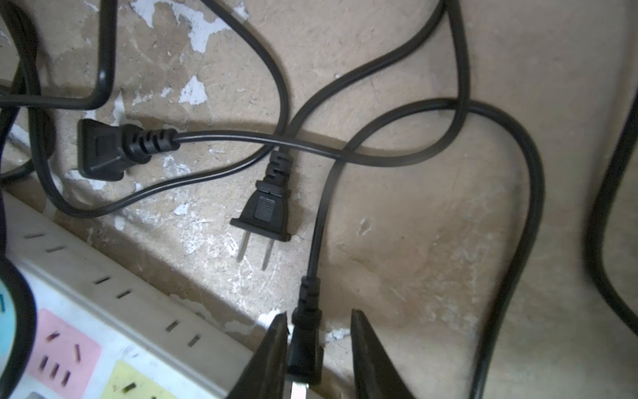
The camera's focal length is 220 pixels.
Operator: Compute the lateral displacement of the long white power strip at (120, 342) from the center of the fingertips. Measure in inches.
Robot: Looks like 3.4 in left.
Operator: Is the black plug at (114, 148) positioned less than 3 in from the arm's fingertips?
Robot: no
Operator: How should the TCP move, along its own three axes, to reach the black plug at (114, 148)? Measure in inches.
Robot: Shift 3.9 in left, 2.4 in up and 1.6 in forward.
